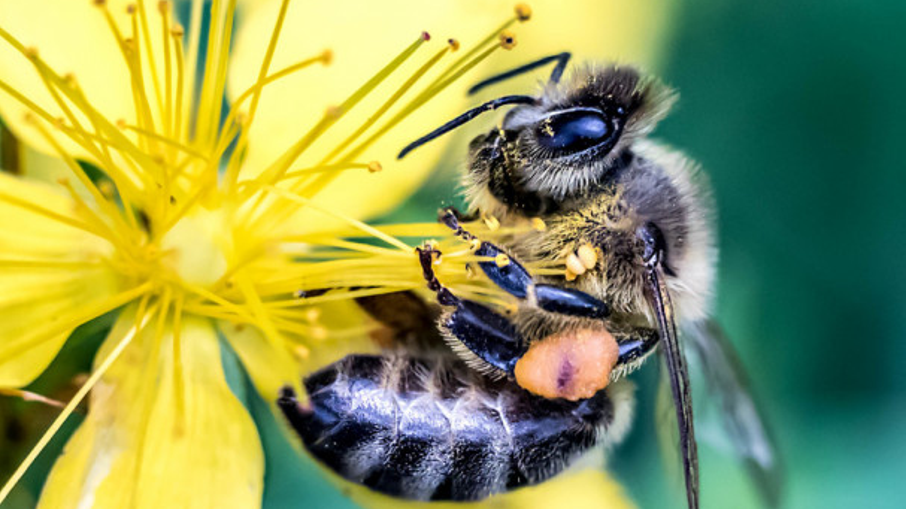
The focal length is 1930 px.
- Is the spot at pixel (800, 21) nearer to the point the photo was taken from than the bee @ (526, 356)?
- no
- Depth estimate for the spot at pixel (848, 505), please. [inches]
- 3 in
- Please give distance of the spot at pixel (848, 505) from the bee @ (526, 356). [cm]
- 3 cm
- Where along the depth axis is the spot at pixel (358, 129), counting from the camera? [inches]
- 2 in
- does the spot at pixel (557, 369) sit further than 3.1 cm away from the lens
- yes
